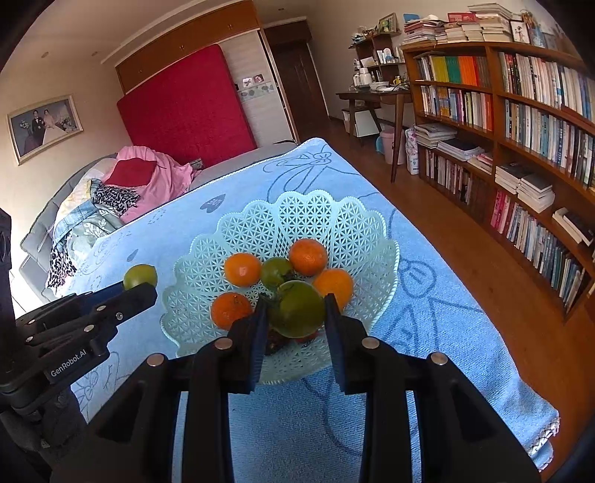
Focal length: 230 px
camera-to-surface at (475, 169) distance ... 3.3 ft.
the surface at (244, 140) camera distance ... 9.5 ft.
more distant of the surface at (333, 129) / the surface at (461, 160) ... The surface at (333, 129).
closest between the surface at (115, 182) and the pale lattice plastic basket seen at (316, 212) ... The pale lattice plastic basket seen at (316, 212).
